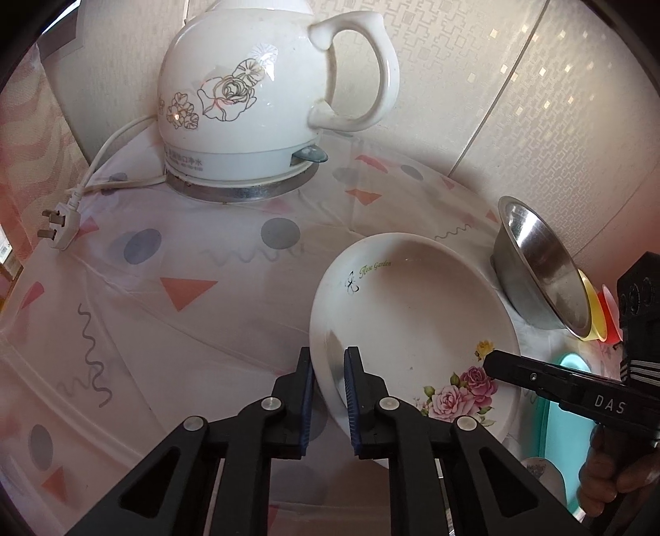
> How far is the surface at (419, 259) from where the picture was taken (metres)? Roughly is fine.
0.17m
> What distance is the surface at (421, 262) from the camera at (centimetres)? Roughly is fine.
17cm
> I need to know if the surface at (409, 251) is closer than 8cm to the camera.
No
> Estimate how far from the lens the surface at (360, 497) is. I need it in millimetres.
98mm
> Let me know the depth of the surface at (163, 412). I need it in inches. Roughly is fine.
4in
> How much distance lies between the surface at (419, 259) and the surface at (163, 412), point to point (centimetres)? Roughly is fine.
18cm
